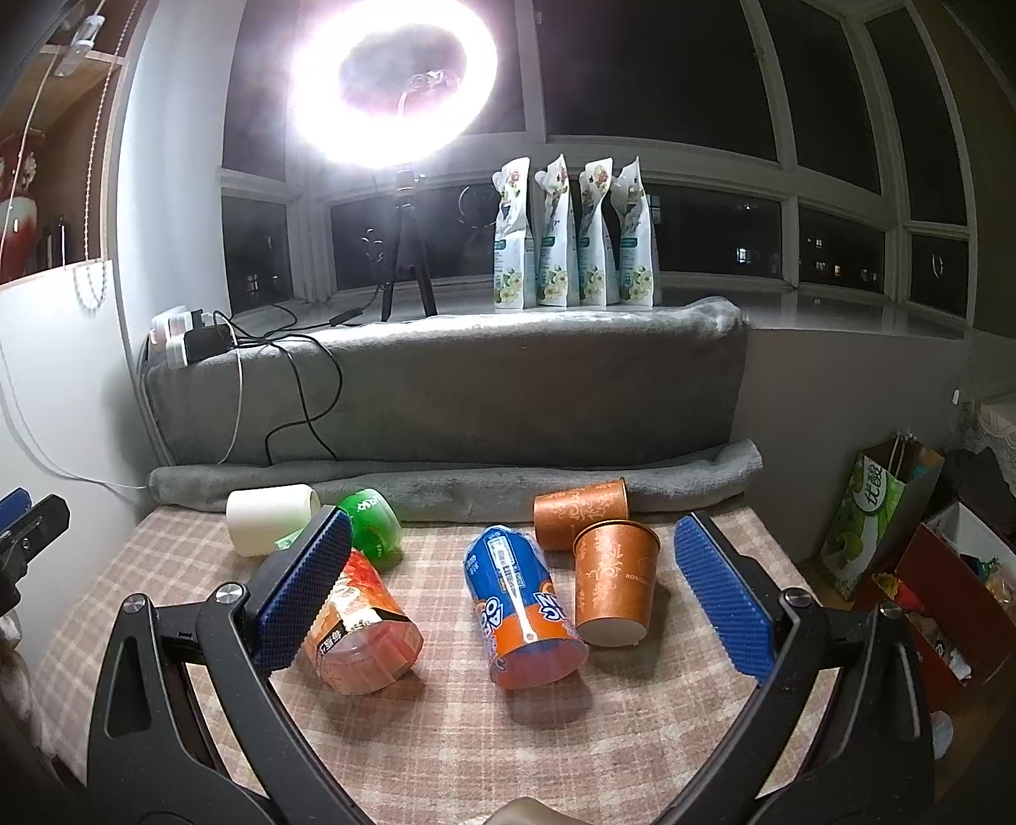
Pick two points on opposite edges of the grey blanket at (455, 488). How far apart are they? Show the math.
Real span: about 6.1 cm
Edge pixels: (455, 466), (457, 522)
Apparent span = sqrt((457 - 455)^2 + (522 - 466)^2) = 56 px
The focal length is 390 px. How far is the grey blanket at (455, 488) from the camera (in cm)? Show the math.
Distance from the camera = focal length * real span / apparent span = 390 * 6.1 / 56 = 42.5 cm
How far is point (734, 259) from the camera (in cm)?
109.0
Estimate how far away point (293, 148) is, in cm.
88.5
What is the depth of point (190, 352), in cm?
39.5
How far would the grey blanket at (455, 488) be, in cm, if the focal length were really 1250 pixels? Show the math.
Distance from the camera = focal length * real span / apparent span = 1250 * 6.1 / 56 = 136.2 cm
